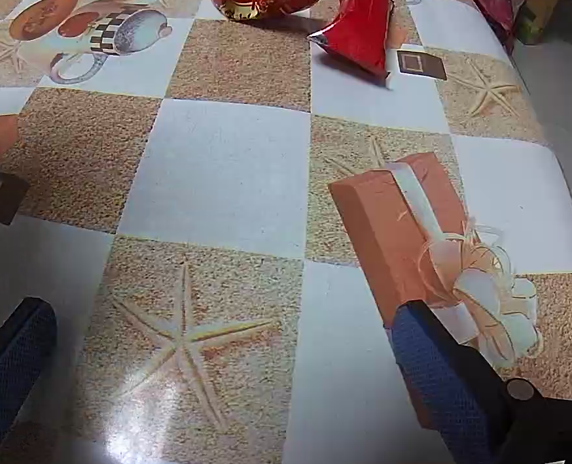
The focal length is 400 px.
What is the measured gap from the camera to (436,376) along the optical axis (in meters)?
0.089

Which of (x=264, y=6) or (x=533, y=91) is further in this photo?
(x=533, y=91)

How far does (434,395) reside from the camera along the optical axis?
8.9cm

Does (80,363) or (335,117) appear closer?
(80,363)

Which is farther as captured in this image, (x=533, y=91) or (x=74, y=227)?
(x=533, y=91)

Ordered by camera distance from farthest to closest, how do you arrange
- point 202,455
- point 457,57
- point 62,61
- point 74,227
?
1. point 457,57
2. point 62,61
3. point 74,227
4. point 202,455

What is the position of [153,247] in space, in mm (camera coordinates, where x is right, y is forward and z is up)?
(-41, 121, -5)

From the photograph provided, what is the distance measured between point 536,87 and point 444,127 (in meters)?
1.361

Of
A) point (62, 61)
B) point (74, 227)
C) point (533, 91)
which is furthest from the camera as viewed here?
point (533, 91)

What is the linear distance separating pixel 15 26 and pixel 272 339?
22.0 cm

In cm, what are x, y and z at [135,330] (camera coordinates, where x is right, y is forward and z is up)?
(-4.2, 10.8, -2.9)

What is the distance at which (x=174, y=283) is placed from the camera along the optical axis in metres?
0.116

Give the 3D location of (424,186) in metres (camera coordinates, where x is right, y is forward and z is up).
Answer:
(0.053, 0.147, 0.016)

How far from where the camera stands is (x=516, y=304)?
125 millimetres

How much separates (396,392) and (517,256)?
0.232 ft

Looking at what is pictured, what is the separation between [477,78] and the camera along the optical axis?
18.6 cm

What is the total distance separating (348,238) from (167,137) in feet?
0.249

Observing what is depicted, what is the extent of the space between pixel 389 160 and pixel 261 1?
0.324 feet

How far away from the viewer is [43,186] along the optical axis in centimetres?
12.5

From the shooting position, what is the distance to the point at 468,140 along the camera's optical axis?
0.162 m

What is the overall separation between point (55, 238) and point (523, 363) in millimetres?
161

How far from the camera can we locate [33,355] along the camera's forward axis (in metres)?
0.086

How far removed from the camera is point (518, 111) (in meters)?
0.176
